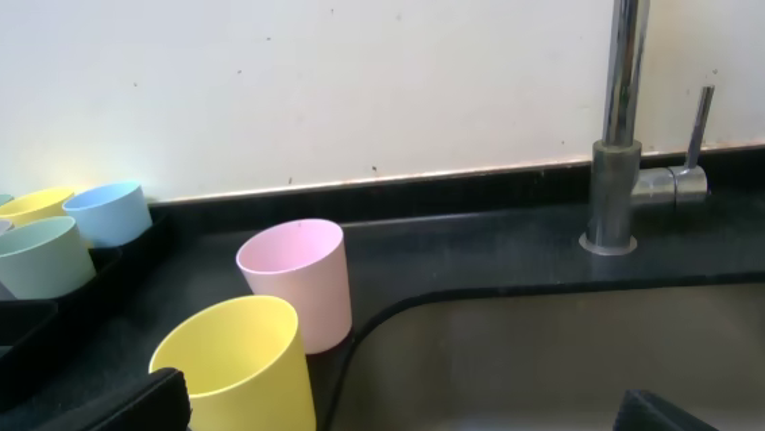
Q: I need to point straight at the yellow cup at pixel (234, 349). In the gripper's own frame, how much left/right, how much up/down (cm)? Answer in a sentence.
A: To line the gripper up with the yellow cup at pixel (234, 349) in its own frame, it should move 10.5 centimetres to the left and 10.6 centimetres down.
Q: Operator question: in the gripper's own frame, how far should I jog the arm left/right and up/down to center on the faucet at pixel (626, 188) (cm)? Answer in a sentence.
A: The alignment correction needed for the faucet at pixel (626, 188) in the gripper's frame is 18.4 centimetres to the right and 5.6 centimetres down.
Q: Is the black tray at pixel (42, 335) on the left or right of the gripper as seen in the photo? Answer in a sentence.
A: Compared with the jaws, the black tray at pixel (42, 335) is off to the left.
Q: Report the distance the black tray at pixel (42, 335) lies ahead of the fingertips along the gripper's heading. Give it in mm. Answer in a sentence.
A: Measured along the approach axis, the fingertips are short of the black tray at pixel (42, 335) by 202 millimetres.
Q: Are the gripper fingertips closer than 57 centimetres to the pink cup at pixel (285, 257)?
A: yes
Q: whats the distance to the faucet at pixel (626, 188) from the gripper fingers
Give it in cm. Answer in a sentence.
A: From the fingertips, the distance to the faucet at pixel (626, 188) comes to 34.3 centimetres.
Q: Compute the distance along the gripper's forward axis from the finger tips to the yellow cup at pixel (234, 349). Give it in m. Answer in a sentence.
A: The gripper's remaining advance to be level with the yellow cup at pixel (234, 349) is 0.136 metres.
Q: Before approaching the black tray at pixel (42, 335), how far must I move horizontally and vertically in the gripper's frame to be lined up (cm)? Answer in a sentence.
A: The in-plane displacement from the gripper axis to the black tray at pixel (42, 335) amounts to 29.3 centimetres to the left and 15.3 centimetres down.
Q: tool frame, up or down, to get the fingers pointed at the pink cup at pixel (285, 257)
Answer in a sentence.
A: To aim directly at the pink cup at pixel (285, 257), the end effector must shift, in its own frame, down.
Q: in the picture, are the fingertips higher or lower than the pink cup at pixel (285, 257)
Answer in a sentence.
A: The fingertips are lower in the picture.
